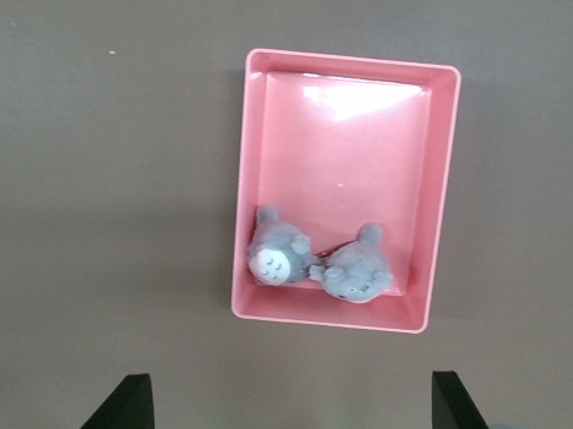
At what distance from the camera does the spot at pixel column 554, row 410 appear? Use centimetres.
approximately 68.1 centimetres

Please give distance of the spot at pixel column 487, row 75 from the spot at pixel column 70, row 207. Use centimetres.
approximately 59.9 centimetres

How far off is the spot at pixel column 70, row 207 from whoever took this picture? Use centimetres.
approximately 68.9 centimetres

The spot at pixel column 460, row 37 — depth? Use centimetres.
approximately 59.4 centimetres

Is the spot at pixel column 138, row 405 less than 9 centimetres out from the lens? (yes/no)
no

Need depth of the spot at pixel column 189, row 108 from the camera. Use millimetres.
approximately 646 millimetres

